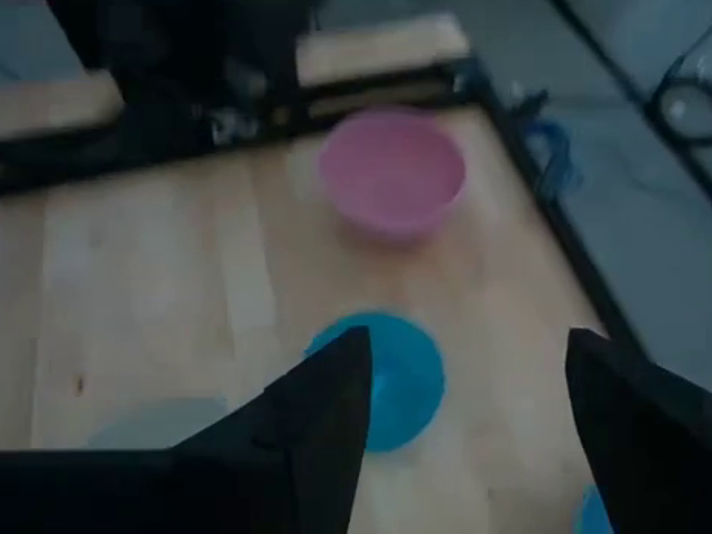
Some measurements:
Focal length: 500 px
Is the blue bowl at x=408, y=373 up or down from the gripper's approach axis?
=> down
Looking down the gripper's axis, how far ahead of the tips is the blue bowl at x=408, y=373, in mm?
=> 287mm
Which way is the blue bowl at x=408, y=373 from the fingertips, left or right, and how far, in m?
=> 0.017m to the left
